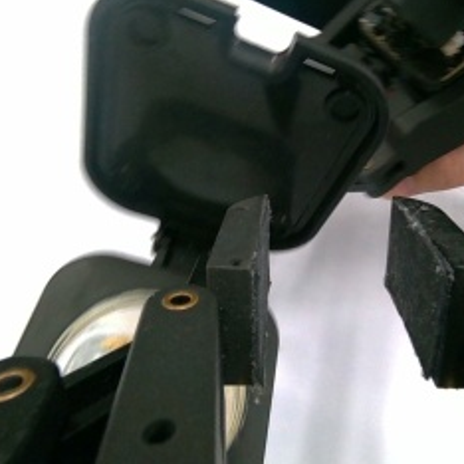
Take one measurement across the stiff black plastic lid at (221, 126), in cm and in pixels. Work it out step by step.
Physical size ≈ 7.1 cm
Edges: (87, 72), (352, 179)
Apparent size = sqrt((352 - 87)^2 + (179 - 72)^2) = 286 px
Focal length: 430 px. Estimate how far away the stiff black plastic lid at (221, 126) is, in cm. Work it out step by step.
Distance = focal length * physical size / apparent size = 430 * 7.1 / 286 = 10.7 cm
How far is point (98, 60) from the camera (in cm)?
10.0
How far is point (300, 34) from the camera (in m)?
0.095
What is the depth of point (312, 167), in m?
0.115
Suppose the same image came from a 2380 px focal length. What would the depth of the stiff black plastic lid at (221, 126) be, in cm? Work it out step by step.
Distance = focal length * physical size / apparent size = 2380 * 7.1 / 286 = 59.1 cm
